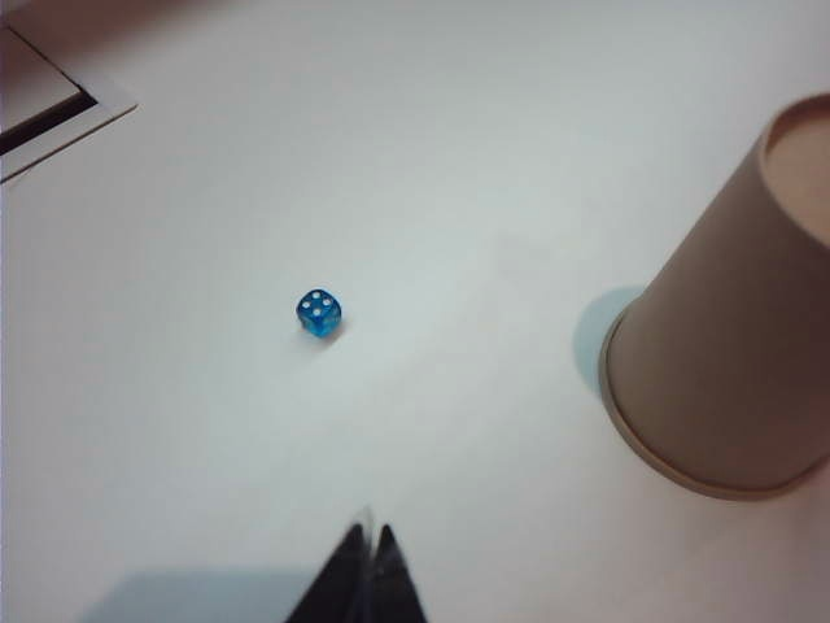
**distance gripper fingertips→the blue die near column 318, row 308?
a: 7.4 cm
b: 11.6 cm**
b

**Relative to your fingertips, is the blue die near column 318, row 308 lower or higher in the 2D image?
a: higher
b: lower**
a

